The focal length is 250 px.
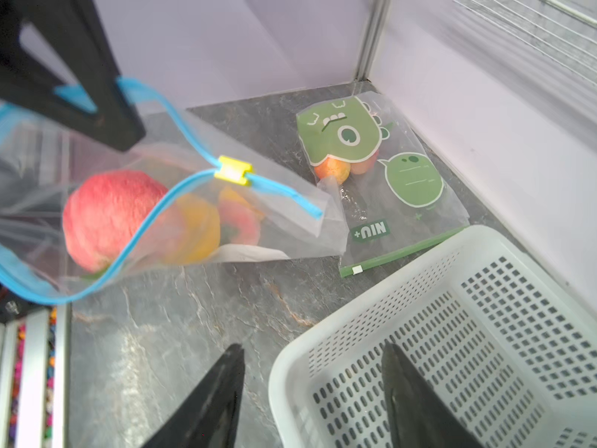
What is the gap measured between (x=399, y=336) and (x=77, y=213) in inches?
14.53

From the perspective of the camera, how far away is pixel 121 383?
0.988 feet

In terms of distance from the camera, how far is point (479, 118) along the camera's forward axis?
0.50 metres

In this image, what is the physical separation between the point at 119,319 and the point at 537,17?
2.010ft

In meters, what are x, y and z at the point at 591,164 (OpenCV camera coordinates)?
(0.457, -0.086, 0.365)

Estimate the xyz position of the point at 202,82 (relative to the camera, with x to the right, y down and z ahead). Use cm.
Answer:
(-22.0, -30.6, 58.5)

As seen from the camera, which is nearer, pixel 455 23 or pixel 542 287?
pixel 542 287

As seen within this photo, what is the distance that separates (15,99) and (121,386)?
315mm

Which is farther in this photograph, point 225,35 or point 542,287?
point 225,35

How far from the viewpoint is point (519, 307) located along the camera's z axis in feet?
1.06

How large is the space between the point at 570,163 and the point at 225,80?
0.70m

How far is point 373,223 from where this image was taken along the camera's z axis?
1.349ft

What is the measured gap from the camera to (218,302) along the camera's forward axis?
1.173ft

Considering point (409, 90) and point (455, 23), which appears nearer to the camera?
point (455, 23)

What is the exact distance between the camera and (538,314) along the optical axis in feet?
1.02

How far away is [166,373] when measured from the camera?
0.31m

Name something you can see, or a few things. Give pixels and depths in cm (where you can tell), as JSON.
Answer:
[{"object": "peach", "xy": [106, 216], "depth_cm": 14.6}, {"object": "basket", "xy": [396, 306]}]

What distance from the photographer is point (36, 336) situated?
0.32 meters
